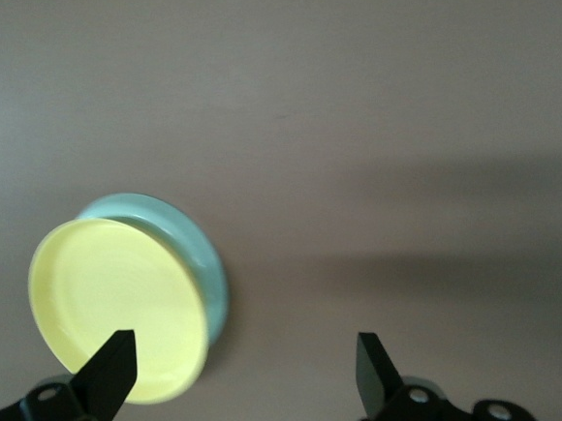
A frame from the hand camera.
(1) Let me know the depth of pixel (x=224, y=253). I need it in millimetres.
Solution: About 348 mm.
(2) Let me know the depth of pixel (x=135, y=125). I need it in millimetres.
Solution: About 341 mm.
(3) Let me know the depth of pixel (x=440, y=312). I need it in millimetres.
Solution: About 313 mm.
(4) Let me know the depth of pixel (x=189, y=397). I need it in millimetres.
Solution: About 395 mm.
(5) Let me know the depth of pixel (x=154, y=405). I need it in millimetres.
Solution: About 407 mm.
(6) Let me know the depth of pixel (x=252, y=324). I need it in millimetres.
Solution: About 358 mm.
